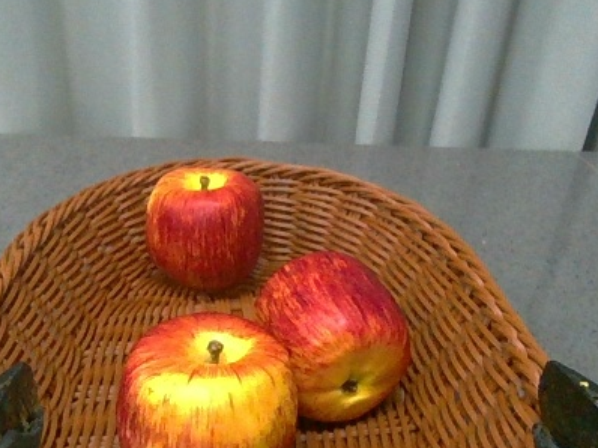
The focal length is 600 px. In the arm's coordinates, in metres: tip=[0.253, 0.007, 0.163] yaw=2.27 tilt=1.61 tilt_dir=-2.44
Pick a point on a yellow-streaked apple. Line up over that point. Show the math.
Yellow-streaked apple: pixel (206, 406)
Where the gripper would land: below the image
Gap right in the image ≈ -0.013 m
Gap up in the image ≈ 0.076 m
Image right, in the arm's axes = (cos(yaw), sin(yaw)) = (cos(2.27), sin(2.27)) = (-0.644, 0.765)
Image up, in the arm's axes = (-sin(yaw), cos(yaw)) = (-0.765, -0.644)
Move = gap right × image right + gap up × image up = -0.013 × (-0.644, 0.765) + 0.076 × (-0.765, -0.644) = (-0.050, -0.059) m
New position = tip + move = (0.253, 0.007) + (-0.050, -0.059) = (0.203, -0.052) m
Length of the move = √((-0.050)² + (-0.059)²) = 0.077 m
Lined up to begin with (within 0.02 m)? 0.077 ≥ 0.02, so no
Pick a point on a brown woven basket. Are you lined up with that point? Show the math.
Brown woven basket: pixel (44, 281)
Where the gripper would land: below the image
Gap right in the image ≈ -0.099 m
Gap up in the image ≈ 0.184 m
Image right, in the arm's axes = (cos(yaw), sin(yaw)) = (cos(2.27), sin(2.27)) = (-0.644, 0.765)
Image up, in the arm's axes = (-sin(yaw), cos(yaw)) = (-0.765, -0.644)
Move = gap right × image right + gap up × image up = -0.099 × (-0.644, 0.765) + 0.184 × (-0.765, -0.644) = (-0.077, -0.194) m
New position = tip + move = (0.253, 0.007) + (-0.077, -0.194) = (0.176, -0.187) m
Length of the move = √((-0.077)² + (-0.194)²) = 0.209 m
Lined up (within 0.02 m)? 0.209 ≥ 0.02, so no
